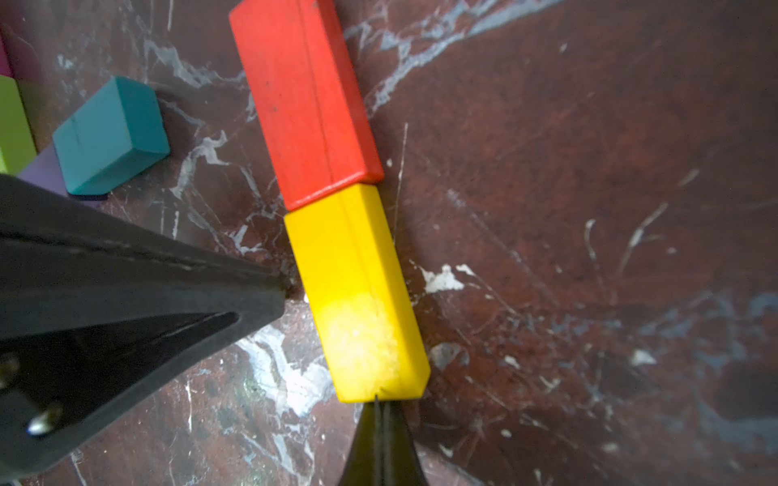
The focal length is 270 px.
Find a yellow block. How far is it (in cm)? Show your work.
Position in the image: (338, 230)
Edges: (328, 196), (388, 399)
Span in pixels = sqrt((388 - 328)**2 + (399 - 196)**2) = 212 px
Actual span ~ 5.8 cm
Distance from the camera = focal length * actual span / span in pixels = 270 * 5.8 / 212 = 7.4 cm
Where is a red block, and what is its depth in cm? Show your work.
Position in the image: (287, 34)
Edges: (256, 108), (356, 79)
Span in pixels = sqrt((356 - 256)**2 + (108 - 79)**2) = 104 px
Actual span ~ 3.2 cm
Distance from the camera = focal length * actual span / span in pixels = 270 * 3.2 / 104 = 8.3 cm
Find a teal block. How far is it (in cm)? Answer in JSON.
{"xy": [112, 139], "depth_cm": 11.4}
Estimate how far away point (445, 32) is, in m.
0.075
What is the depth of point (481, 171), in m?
0.077
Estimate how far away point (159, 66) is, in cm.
11.9
